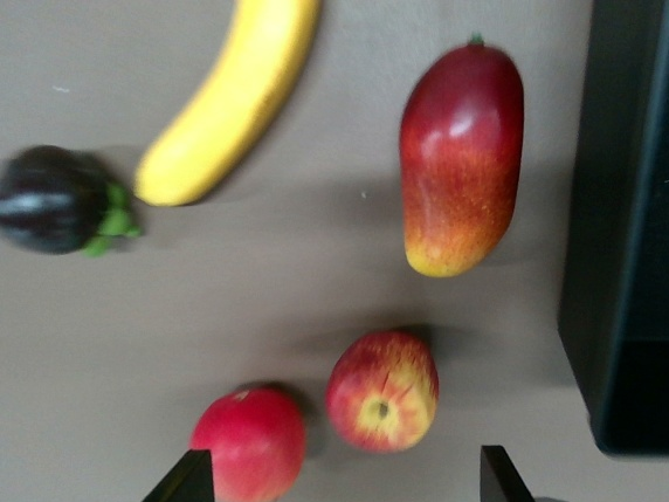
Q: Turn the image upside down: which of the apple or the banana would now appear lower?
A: the banana
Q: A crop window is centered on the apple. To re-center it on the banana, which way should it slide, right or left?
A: left
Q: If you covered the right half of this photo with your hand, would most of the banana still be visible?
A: yes
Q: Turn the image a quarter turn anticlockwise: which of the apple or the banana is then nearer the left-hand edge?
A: the banana
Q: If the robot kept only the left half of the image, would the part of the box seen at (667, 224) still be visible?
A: no
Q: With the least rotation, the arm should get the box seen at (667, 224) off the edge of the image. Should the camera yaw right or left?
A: left
